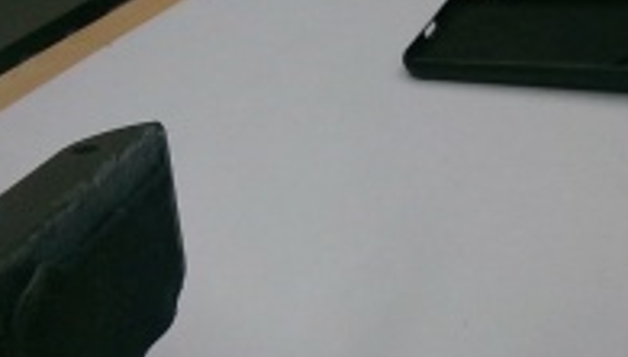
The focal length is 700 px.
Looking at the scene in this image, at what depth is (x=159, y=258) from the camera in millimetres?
94

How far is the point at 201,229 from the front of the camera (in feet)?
0.974

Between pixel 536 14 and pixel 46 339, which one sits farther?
pixel 536 14

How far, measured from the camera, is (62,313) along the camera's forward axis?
0.075 metres

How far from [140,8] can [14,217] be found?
0.513 metres

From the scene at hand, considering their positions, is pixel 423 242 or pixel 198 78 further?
pixel 198 78

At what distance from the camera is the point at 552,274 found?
22.4 centimetres

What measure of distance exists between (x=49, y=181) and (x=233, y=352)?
16.5 cm

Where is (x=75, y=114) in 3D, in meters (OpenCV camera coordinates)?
(-0.128, -0.035, 0.412)

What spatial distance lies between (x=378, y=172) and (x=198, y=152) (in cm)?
9.6

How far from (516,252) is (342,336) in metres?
0.066

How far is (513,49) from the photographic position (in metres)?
0.337

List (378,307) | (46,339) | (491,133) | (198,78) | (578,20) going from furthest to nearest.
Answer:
(198,78)
(578,20)
(491,133)
(378,307)
(46,339)

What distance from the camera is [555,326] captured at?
20.8 centimetres

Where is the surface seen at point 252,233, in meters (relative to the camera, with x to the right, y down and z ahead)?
(-0.023, 0.022, 0.286)

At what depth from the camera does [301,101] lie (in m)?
0.357

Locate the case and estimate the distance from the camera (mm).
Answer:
(597, 43), 320 mm

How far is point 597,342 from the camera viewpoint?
19.9 cm
